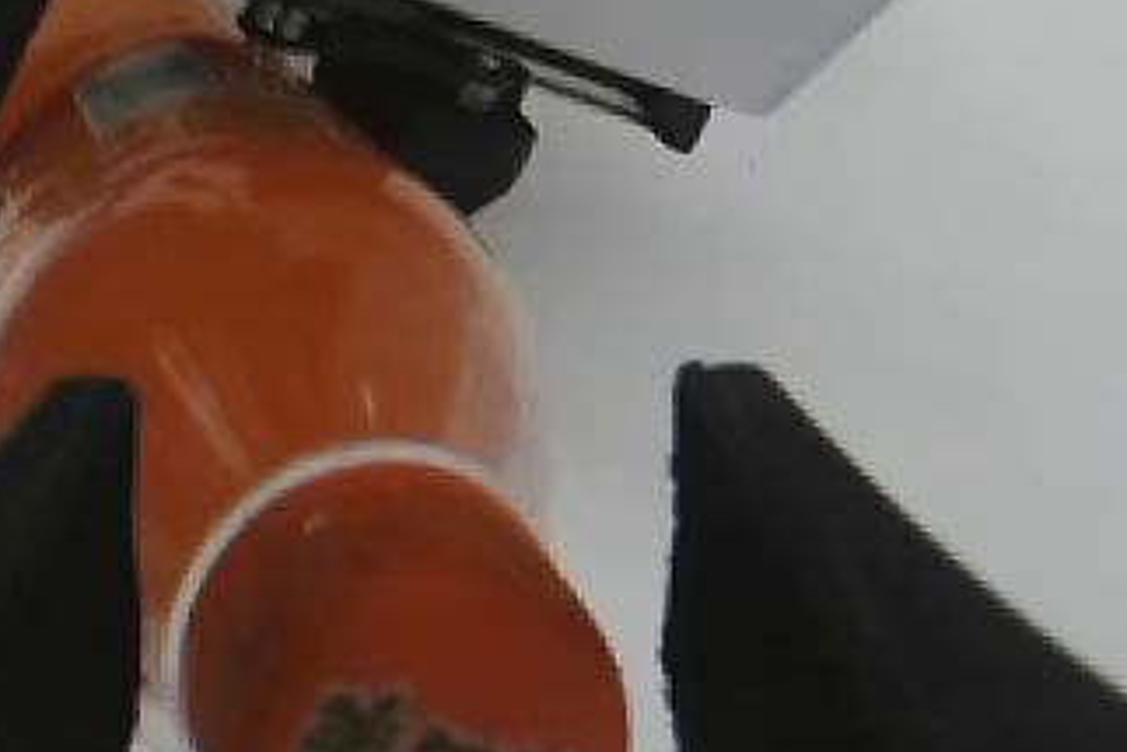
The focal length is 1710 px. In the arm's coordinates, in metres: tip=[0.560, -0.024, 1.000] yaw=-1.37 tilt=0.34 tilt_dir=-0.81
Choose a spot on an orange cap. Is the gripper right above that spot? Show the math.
Orange cap: pixel (411, 750)
Where the gripper would land: (418, 504)
Error right in the picture ≈ -0.007 m
Error up in the picture ≈ -0.005 m
Picture right, in the arm's axes = (cos(yaw), sin(yaw)) = (cos(-1.37), sin(-1.37)) = (0.199, -0.980)
Picture up, in the arm's axes = (-sin(yaw), cos(yaw)) = (0.980, 0.199)
Move = error right × picture right + error up × picture up = -0.007 × (0.199, -0.980) + (-0.005) × (0.980, 0.199) = (-0.006, 0.006) m
Goal = tip + move = (0.560, -0.024) + (-0.006, 0.006) = (0.554, -0.018) m
Length of the move = √((-0.006)² + 0.006²) = 0.008 m
Lined up (within 0.02 m)? 0.008 < 0.02, so yes
